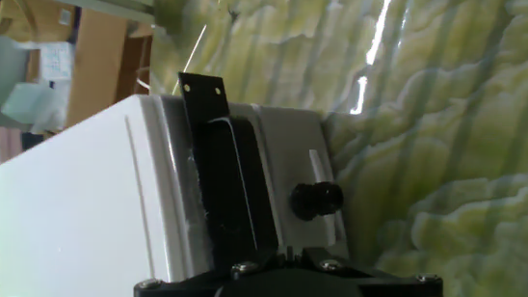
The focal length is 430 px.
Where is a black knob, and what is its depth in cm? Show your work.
Position in the image: (316, 200)
Endpoints: (291, 203), (343, 198)
Span in the image = √((343 − 291)² + (203 − 198)²) = 52 px
Actual span ≈ 4.0 cm
Distance from the camera = focal length × actual span ÷ span in the image = 430 × 4.0 ÷ 52 = 33.1 cm
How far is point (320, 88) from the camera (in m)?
0.423
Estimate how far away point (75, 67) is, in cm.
140.6
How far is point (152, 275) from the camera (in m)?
0.251
